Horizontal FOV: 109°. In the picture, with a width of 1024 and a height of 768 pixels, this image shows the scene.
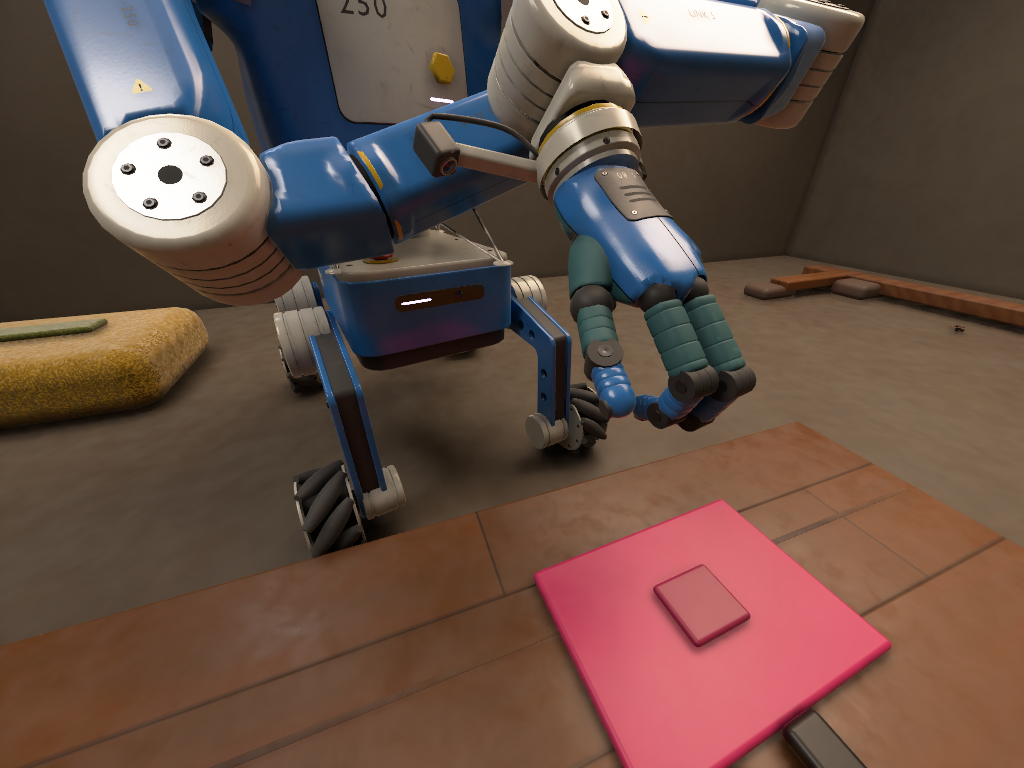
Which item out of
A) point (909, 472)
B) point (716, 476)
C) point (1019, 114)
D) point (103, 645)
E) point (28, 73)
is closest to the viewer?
point (103, 645)

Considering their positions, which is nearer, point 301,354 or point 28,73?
point 301,354

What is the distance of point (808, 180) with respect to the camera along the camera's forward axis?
206.9 cm

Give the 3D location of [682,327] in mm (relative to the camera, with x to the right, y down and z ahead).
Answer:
(79, -26, 169)

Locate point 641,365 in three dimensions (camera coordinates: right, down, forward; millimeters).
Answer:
(345, -49, 965)

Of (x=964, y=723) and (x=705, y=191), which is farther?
(x=705, y=191)

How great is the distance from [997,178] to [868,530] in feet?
6.85

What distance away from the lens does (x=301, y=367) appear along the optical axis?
47.7 cm

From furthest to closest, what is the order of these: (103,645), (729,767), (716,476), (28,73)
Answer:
(28,73), (716,476), (103,645), (729,767)

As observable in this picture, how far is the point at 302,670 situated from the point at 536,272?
5.517ft

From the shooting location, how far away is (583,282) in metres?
0.19

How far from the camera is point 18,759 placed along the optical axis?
0.905 feet

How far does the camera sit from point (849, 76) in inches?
72.51

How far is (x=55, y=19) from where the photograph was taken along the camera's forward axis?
0.23 meters

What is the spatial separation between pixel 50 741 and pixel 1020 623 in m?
0.87

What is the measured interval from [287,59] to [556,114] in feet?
1.15

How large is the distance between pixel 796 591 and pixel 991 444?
2.243ft

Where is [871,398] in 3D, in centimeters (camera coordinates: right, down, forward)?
(81.2, 3.3, 81.9)

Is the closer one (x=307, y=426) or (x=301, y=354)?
(x=301, y=354)

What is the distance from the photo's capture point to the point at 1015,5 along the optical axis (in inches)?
53.56

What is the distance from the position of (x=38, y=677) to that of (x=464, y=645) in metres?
0.38

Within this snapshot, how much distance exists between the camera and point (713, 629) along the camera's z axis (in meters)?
0.34

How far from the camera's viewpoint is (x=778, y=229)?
216.3 cm
